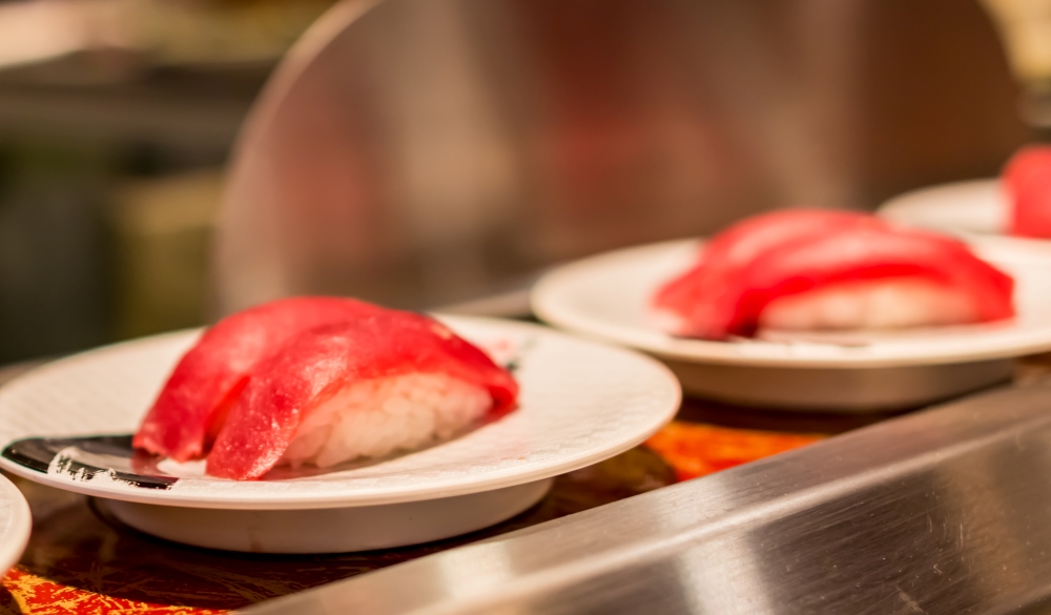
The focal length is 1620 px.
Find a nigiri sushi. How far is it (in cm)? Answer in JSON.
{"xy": [320, 389], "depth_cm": 32.8}
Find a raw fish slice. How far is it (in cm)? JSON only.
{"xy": [859, 269], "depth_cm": 40.4}
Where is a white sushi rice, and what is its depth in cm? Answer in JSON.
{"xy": [870, 306], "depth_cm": 40.7}
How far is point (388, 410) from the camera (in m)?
0.34
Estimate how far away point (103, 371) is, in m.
0.38
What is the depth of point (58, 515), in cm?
33.1
